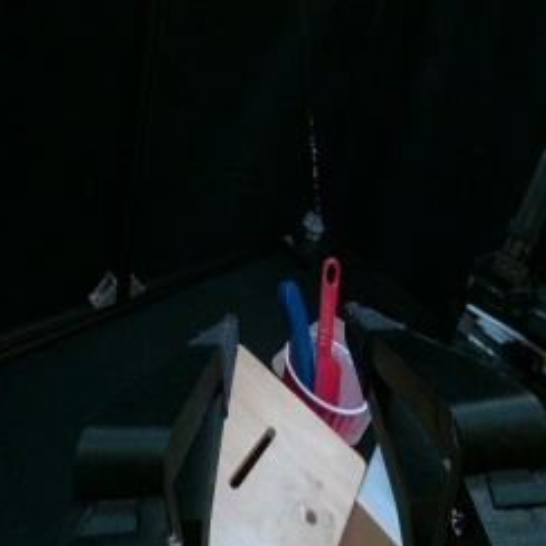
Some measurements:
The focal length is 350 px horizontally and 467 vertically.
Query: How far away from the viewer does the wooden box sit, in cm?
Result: About 26.0 cm.
